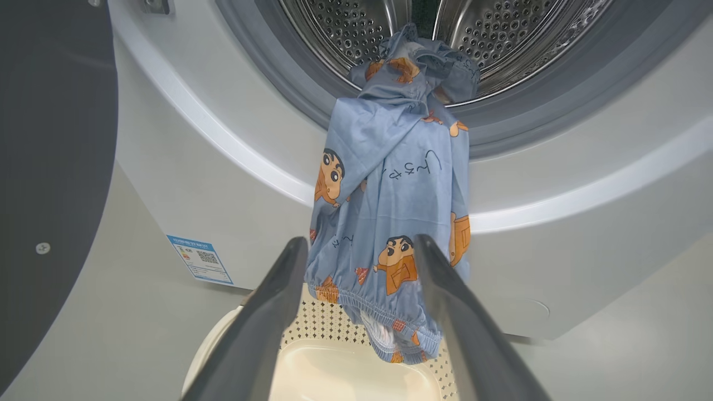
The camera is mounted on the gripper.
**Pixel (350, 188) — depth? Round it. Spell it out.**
Nine inches

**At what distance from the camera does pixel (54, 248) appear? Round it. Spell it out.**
Six inches

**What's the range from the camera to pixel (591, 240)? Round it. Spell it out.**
Ten inches

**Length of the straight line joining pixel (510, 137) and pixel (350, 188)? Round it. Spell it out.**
Five inches

